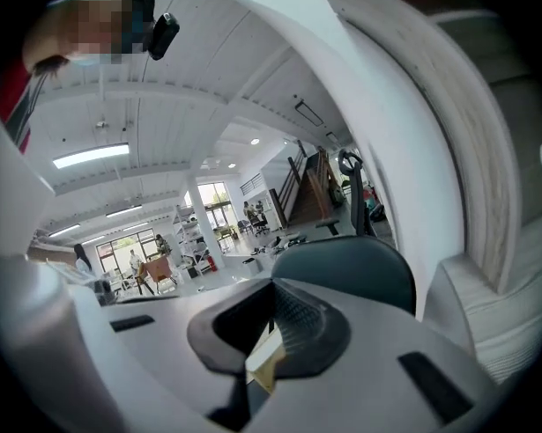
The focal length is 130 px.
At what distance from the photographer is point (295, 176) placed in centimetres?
478.9

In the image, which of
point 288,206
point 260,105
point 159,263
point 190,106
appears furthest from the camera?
point 288,206

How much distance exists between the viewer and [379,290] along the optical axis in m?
0.23

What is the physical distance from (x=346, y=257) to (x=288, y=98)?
2759 millimetres

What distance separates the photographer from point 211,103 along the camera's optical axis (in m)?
1.40

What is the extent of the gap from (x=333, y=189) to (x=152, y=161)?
459.6 centimetres

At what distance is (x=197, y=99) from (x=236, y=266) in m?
3.01

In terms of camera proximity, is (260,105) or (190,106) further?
(260,105)

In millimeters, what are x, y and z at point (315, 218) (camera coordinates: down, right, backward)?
(56, 1103, -3251)

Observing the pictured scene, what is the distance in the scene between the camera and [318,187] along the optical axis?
2.90m

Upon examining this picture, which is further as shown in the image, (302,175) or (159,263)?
(302,175)

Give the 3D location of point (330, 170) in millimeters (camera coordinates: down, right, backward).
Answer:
(-1545, 1969, -4113)

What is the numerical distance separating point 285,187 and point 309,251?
402.4 centimetres

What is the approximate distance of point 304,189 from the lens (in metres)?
4.33

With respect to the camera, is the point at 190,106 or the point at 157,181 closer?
the point at 190,106

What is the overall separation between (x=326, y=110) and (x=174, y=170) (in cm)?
370.7

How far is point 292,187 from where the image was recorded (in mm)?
4476

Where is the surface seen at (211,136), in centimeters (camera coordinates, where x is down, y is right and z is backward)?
(-144.8, -107.5, -210.7)

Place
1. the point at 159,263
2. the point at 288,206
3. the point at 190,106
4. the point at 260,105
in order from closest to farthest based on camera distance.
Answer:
1. the point at 190,106
2. the point at 260,105
3. the point at 159,263
4. the point at 288,206

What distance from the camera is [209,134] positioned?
6.847 ft

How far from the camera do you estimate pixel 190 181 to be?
312.2cm

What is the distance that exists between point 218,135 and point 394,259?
264.9cm

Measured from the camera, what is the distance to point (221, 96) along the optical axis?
1.50 meters
